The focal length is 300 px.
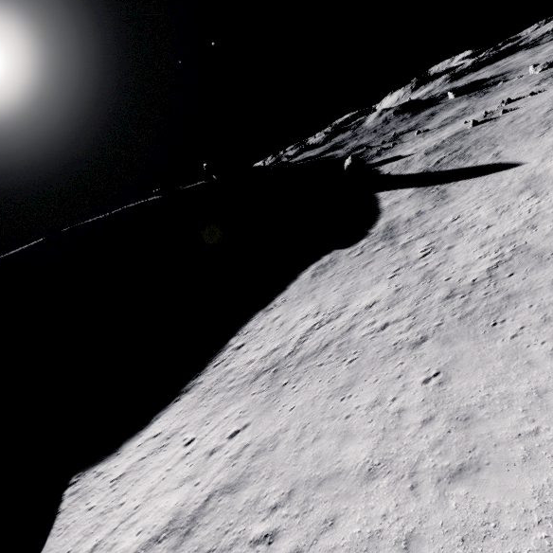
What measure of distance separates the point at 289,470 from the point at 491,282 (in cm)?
1323

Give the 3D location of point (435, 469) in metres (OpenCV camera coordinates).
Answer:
(4.53, 5.52, 8.60)

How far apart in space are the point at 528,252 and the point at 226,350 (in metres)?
21.2

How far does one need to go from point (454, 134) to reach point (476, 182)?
27.4 meters

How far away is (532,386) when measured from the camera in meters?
9.38

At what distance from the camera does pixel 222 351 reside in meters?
25.6

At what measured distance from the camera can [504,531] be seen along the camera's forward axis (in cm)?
665

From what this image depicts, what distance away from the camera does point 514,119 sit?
42951 millimetres

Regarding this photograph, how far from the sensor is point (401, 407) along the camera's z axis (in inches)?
440

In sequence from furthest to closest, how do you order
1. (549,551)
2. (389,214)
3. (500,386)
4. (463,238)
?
(389,214) → (463,238) → (500,386) → (549,551)

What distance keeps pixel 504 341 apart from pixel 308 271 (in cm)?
2157

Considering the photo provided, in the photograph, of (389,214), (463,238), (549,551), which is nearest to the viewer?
(549,551)

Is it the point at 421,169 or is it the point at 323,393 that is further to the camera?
the point at 421,169

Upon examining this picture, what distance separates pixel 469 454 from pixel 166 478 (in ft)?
45.2

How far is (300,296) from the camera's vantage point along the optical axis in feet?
88.7

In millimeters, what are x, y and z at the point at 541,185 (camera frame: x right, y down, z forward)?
(20662, -7085, 23978)

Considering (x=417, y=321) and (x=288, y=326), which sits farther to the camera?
(x=288, y=326)

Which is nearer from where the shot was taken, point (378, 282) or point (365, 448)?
point (365, 448)

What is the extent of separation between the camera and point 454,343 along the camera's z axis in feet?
41.8

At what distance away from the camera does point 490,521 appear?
694 cm

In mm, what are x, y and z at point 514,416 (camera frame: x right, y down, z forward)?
(6945, 4090, 8831)

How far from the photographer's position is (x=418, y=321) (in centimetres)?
1547

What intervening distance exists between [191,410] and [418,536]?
51.8 ft
